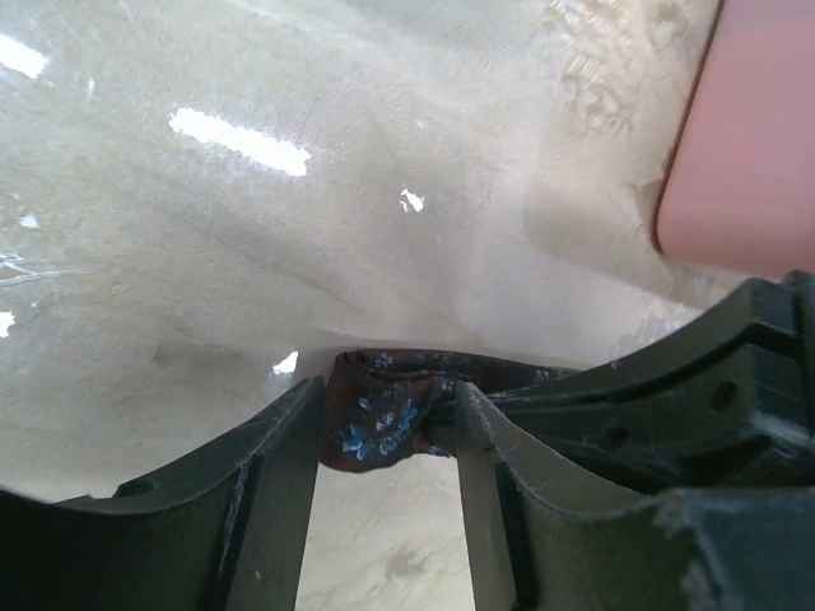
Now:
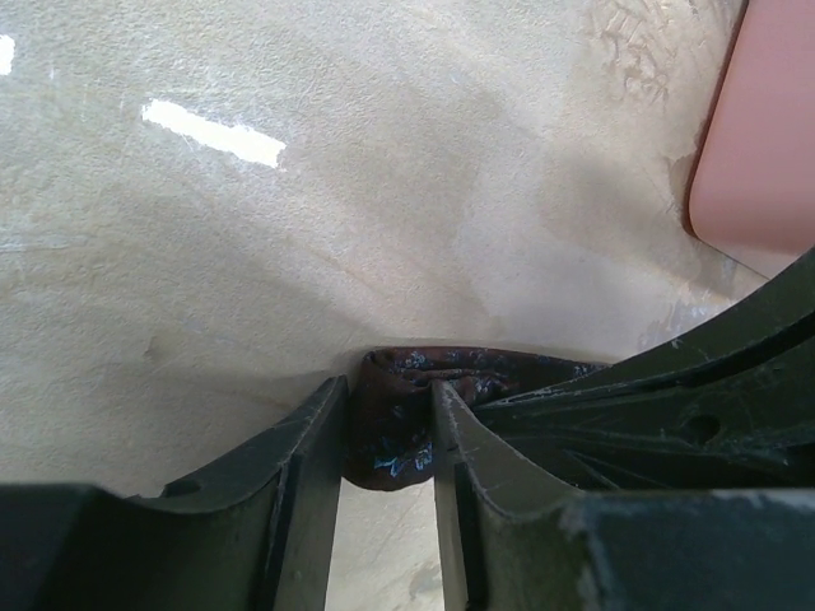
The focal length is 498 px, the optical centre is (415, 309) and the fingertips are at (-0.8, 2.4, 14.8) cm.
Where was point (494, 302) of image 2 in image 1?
[463, 314]
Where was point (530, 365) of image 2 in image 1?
[492, 368]
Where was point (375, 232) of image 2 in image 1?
[349, 257]
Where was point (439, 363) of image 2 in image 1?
[407, 363]
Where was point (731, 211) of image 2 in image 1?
[694, 234]
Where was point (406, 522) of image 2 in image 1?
[382, 510]
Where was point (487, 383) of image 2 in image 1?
[451, 383]
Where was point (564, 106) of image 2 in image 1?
[527, 142]
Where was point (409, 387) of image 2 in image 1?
[377, 384]
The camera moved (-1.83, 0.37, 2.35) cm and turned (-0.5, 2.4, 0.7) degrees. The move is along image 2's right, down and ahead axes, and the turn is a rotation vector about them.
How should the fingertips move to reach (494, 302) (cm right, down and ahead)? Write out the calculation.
In image 1: (463, 314)
Lens distortion: small
Without the rotation = (463, 314) rotated by (0.5, -2.4, -0.7) degrees = (442, 309)
Parallax in x = 442 - 494 = -52 px
Pixels from centre = 442 - 415 = 27 px
Depth = (focal length · move right - pixels from centre · move ahead) / parallax = (498 · (-1.83) - 27 · 2.35) / (-52) = (-911.34 - 63.45) / (-52) = -974.79 / (-52) = 18.7 cm
Right of the camera = (x - centre x) · depth / focal length = (494 - 415) · 18.7 / 498 = 3.0 cm
Down from the camera = (y - centre y) · depth / focal length = (302 - 309) · 18.7 / 498 = -0.3 cm
Offset = (right, down, depth) - fingertips = (3.0, -0.3, 18.7) - (-0.8, 2.4, 14.8) = (3.8, -2.7, 3.9) cm
Would the fingertips close on that exact spot? no
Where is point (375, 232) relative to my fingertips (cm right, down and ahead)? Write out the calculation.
In image 1: (349, 257)
Lens distortion: small
Without the rotation = (349, 257) rotated by (0.5, -2.4, -0.7) degrees = (327, 253)
Parallax in x = 327 - 375 = -48 px
Pixels from centre = 327 - 415 = -88 px
Depth = (focal length · move right - pixels from centre · move ahead) / parallax = (498 · (-1.83) - (-88) · 2.35) / (-48) = (-911.34 - (-206.8)) / (-48) = -704.54 / (-48) = 14.7 cm
Right of the camera = (x - centre x) · depth / focal length = (375 - 415) · 14.7 / 498 = -1.2 cm
Down from the camera = (y - centre y) · depth / focal length = (232 - 309) · 14.7 / 498 = -2.3 cm
Offset = (right, down, depth) - fingertips = (-1.2, -2.3, 14.7) - (-0.8, 2.4, 14.8) = (-0.4, -4.7, -0.1) cm
Would the fingertips close on that exact spot? no
